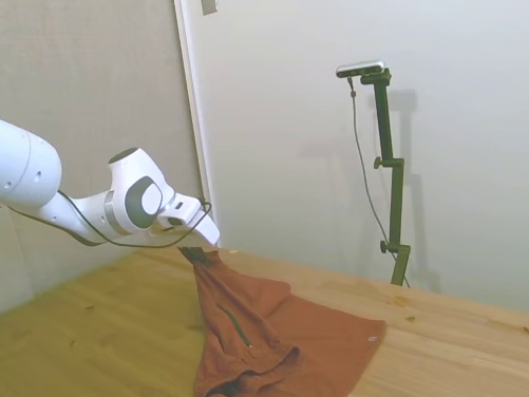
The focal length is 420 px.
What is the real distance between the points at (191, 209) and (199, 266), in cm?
19.1
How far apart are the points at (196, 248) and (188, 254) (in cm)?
3.5
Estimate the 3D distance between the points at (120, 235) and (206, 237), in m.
0.17
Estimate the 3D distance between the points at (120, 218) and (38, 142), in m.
0.22
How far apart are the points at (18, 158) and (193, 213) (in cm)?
38.4
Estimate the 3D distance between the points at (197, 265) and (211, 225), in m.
0.15
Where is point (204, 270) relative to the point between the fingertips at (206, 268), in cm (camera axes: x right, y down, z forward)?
-0.4, 0.3, -1.2
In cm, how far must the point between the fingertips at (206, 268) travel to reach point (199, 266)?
2.3
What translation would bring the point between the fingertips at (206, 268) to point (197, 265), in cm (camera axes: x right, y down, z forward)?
-1.9, -1.0, -1.5
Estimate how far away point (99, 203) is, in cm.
78.9
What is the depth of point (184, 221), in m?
0.85
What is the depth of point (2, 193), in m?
0.56
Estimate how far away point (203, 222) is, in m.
0.87
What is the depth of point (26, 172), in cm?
56.9
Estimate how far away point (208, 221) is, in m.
0.88
